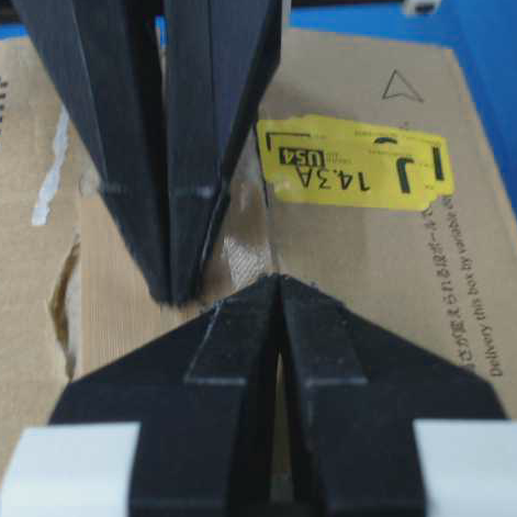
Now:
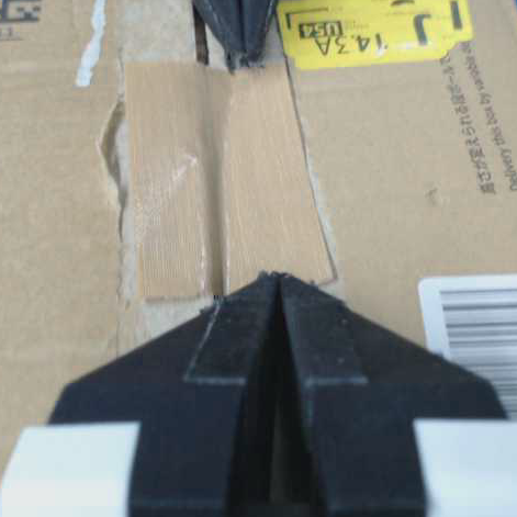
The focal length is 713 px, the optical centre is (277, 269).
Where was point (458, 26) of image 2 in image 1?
[440, 177]
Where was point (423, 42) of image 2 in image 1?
[405, 189]
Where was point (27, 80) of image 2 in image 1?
out of view
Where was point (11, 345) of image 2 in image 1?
out of view
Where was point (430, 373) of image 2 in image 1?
on the gripper
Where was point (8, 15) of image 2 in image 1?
out of view
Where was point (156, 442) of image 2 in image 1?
on the gripper
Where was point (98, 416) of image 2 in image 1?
on the gripper
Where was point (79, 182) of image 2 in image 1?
[23, 346]
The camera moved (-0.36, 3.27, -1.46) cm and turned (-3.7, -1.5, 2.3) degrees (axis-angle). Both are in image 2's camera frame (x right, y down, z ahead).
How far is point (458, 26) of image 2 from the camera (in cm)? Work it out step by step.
Match in image 1: (440, 177)
Lens distortion: small
With the camera's turn undone = (440, 177) rotated by (3.7, 1.5, -2.3) degrees = (457, 122)
Shift in y = 122 - 26 = 96 px
Pixels from centre = 122 - 269 = -147 px
Depth = (focal length * move down - pixels from centre * move ahead) / shift = (713 * 3.27 - (-147) * (-1.46)) / 96 = (2331.51 - 214.62) / 96 = 2116.89 / 96 = 22.1 cm
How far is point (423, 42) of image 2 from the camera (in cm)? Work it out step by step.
Match in image 1: (405, 189)
Lens distortion: small
With the camera's turn undone = (405, 189) rotated by (3.7, 1.5, -2.3) degrees = (421, 136)
Shift in y = 136 - 42 = 94 px
Pixels from centre = 136 - 269 = -133 px
Depth = (focal length * move down - pixels from centre * move ahead) / shift = (713 * 3.27 - (-133) * (-1.46)) / 94 = (2331.51 - 194.18) / 94 = 2137.33 / 94 = 22.7 cm
